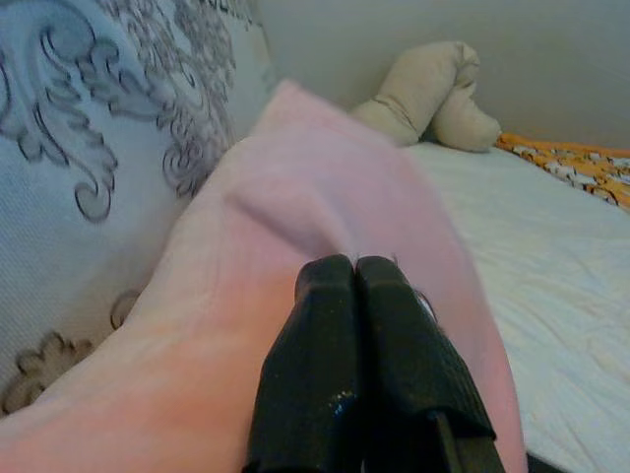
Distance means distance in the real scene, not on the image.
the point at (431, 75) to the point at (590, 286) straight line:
78.9 centimetres
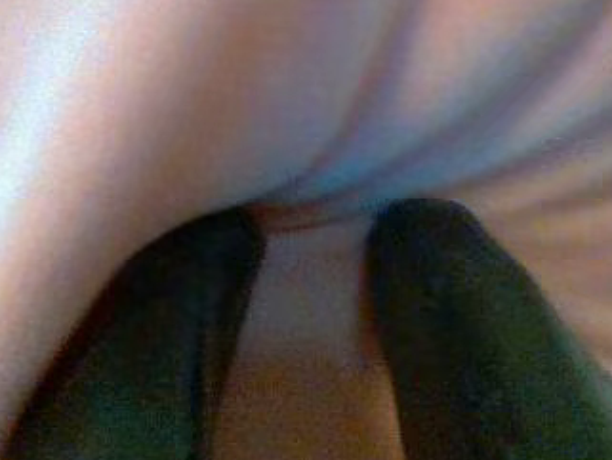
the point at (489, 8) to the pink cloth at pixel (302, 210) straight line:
3.1 centimetres
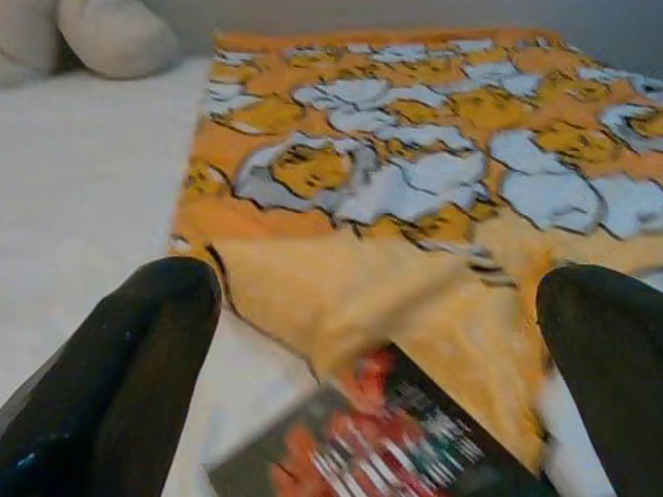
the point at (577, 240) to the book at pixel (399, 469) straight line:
30.3 centimetres
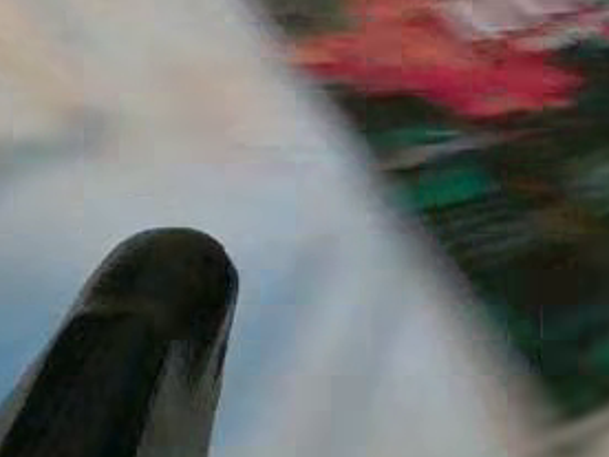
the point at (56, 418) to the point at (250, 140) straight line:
19.3 centimetres
